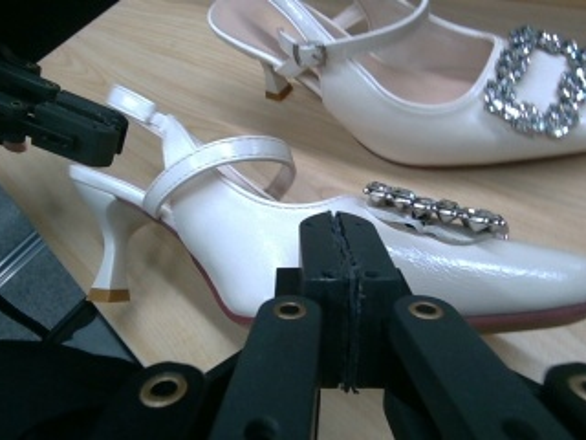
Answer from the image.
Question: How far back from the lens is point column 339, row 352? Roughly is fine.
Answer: 8 cm.

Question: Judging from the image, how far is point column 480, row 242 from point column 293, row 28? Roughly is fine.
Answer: 15 cm.

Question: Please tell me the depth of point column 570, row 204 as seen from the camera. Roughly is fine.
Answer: 18 cm.

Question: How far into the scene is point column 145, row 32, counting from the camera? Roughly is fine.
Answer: 42 cm.

